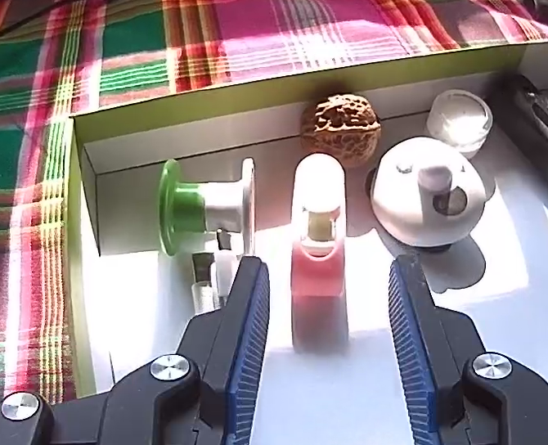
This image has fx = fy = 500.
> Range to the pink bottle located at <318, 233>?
16.6cm.
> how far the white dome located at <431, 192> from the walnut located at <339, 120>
4.4cm.
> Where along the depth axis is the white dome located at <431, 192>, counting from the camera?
17.4cm.
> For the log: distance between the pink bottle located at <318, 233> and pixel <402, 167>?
4.4cm.
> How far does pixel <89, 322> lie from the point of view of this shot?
14.8cm.
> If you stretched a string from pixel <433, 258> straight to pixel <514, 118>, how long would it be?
7.8cm.
